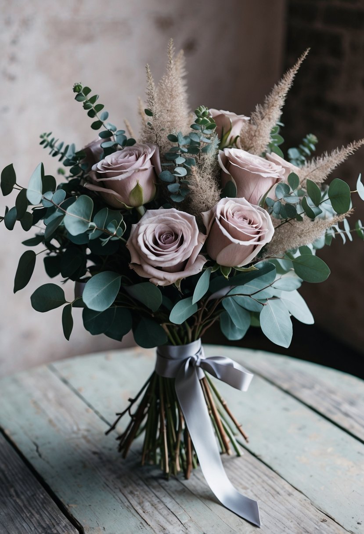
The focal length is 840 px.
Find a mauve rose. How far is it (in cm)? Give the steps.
Position in the image: (166, 246)
Edge pixels: (127, 247), (203, 243)
Apparent size = √((203 − 127)² + (247 − 243)²) = 76 px
Real size ≈ 7.2 cm
Depth = focal length × real size ÷ apparent size = 840 × 7.2 ÷ 76 = 79.6 cm
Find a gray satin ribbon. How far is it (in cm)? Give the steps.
Position in the image: (198, 415)
Edge pixels: (185, 346), (248, 521)
Apparent size = √((248 − 185)² + (521 − 346)²) = 186 px
Real size ≈ 20.2 cm
Depth = focal length × real size ÷ apparent size = 840 × 20.2 ÷ 186 = 91.2 cm
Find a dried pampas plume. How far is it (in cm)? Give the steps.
Position in the image: (167, 102)
Edge pixels: (160, 151), (172, 41)
Apparent size = √((172 − 160)² + (151 − 41)²) = 111 px
Real size ≈ 11.4 cm
Depth = focal length × real size ÷ apparent size = 840 × 11.4 ÷ 111 = 86.3 cm
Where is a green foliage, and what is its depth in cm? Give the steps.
Position in the image: (185, 148)
Edge pixels: (170, 197), (208, 110)
Apparent size = √((208 − 170)² + (197 − 110)²) = 95 px
Real size ≈ 9.5 cm
Depth = focal length × real size ÷ apparent size = 840 × 9.5 ÷ 95 = 84.0 cm
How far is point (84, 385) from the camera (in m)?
1.130
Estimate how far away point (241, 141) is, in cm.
89.6
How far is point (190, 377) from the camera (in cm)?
92.1
